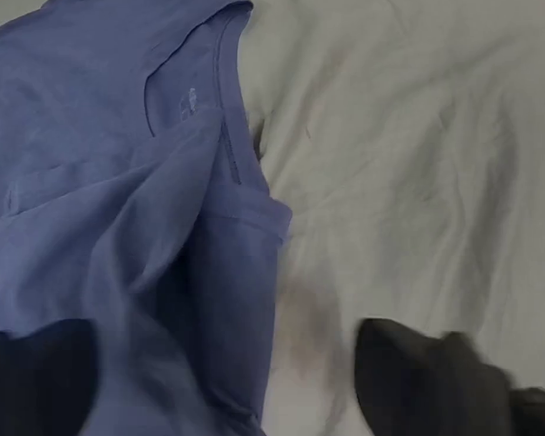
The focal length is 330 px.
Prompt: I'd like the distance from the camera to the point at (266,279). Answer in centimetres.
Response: 15.8 cm

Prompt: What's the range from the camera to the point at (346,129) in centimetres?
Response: 19.4 cm

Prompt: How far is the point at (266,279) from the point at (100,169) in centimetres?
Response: 13.0 cm

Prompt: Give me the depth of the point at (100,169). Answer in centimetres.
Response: 19.6 cm

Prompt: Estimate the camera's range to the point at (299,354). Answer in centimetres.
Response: 15.2 cm

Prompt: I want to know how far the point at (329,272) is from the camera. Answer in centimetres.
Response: 16.5 cm

